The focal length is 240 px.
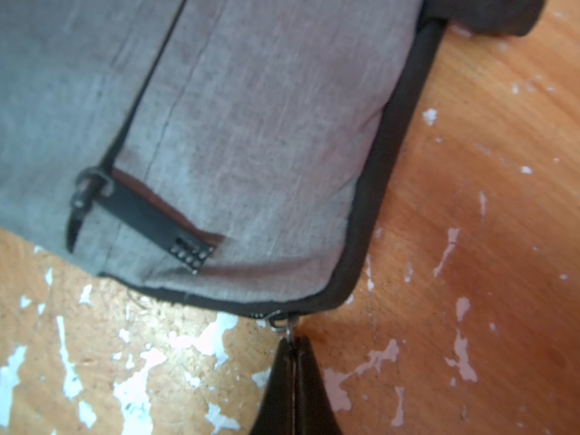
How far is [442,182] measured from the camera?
110 mm

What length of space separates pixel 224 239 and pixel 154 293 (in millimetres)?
33

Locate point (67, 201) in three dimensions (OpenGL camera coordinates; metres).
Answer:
(-0.070, 0.005, -0.079)

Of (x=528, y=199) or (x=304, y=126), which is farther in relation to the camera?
(x=528, y=199)

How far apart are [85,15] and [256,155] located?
0.206 ft

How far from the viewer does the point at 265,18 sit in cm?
8.0

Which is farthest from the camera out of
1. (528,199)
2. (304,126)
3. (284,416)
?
(528,199)

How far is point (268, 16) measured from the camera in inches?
3.18

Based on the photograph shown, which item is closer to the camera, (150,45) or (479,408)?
(150,45)

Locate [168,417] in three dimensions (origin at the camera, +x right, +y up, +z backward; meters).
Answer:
(-0.048, -0.073, -0.098)

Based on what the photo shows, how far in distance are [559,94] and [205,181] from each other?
172mm

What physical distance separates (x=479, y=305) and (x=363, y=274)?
0.054 m

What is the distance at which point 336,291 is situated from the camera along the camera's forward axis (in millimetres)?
94

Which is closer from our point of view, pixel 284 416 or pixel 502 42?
pixel 284 416

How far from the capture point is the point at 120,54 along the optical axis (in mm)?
73

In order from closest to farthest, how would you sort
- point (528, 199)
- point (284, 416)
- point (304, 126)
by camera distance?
1. point (284, 416)
2. point (304, 126)
3. point (528, 199)

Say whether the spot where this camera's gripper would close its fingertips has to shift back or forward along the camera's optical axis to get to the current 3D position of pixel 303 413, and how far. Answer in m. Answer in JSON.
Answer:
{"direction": "back", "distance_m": 0.034}

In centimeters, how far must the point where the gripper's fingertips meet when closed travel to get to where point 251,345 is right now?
2.0

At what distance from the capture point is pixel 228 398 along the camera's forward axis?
0.325 ft

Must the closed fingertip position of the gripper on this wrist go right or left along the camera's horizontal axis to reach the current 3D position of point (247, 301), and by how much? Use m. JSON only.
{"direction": "left", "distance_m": 0.019}

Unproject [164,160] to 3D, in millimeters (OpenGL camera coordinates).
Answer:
(-38, 17, -76)

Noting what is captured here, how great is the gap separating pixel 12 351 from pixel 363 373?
0.139m

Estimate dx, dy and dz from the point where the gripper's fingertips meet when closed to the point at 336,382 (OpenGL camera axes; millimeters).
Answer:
(16, -14, -5)

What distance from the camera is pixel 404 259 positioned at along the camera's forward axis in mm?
106

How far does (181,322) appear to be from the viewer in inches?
3.96

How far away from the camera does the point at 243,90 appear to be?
7.8cm

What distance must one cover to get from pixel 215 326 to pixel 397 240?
84 millimetres
